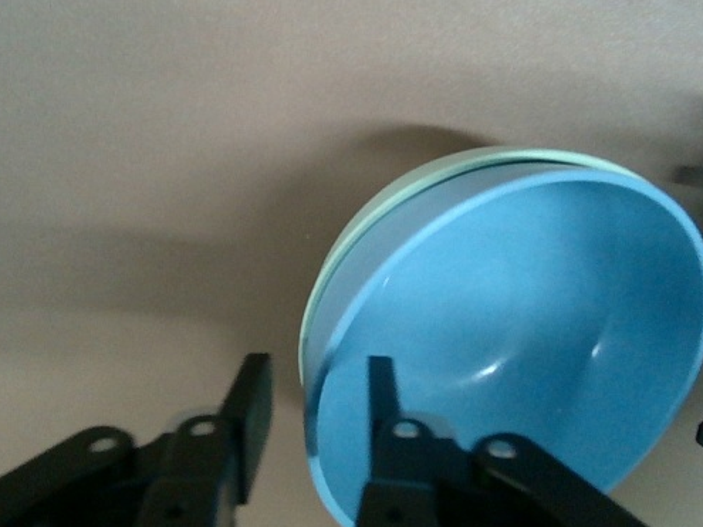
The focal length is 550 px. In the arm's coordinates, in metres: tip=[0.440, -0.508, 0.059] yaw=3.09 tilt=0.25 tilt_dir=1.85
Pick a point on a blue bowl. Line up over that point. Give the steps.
Blue bowl: pixel (533, 289)
Going straight down, the gripper lands at: (317, 407)
Error right in the image ≈ 0.082 m
Error up in the image ≈ 0.012 m
Image right, in the arm's axes = (cos(yaw), sin(yaw)) = (cos(3.09), sin(3.09)) = (-0.999, 0.052)
Image up, in the arm's axes = (-sin(yaw), cos(yaw)) = (-0.052, -0.999)
Move = error right * image right + error up * image up = 0.082 * (-0.999, 0.052) + 0.012 * (-0.052, -0.999) = (-0.083, -0.008) m
Target = tip + move = (0.440, -0.508) + (-0.083, -0.008) = (0.357, -0.516) m
Length of the move = sqrt((-0.083)^2 + (-0.008)^2) = 0.083 m
Lined up already (within 0.02 m)? 0.083 >= 0.02, so no
